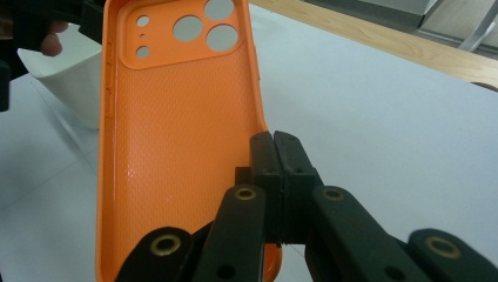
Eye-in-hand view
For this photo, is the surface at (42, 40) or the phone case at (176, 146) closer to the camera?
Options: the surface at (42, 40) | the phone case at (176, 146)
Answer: the phone case at (176, 146)
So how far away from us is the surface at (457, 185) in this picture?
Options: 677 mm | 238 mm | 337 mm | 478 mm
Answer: 238 mm
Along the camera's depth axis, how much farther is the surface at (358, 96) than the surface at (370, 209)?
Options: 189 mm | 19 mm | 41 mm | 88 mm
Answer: 88 mm
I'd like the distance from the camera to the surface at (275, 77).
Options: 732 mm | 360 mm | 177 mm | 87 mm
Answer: 360 mm
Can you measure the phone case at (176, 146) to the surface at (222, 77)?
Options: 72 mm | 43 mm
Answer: 43 mm
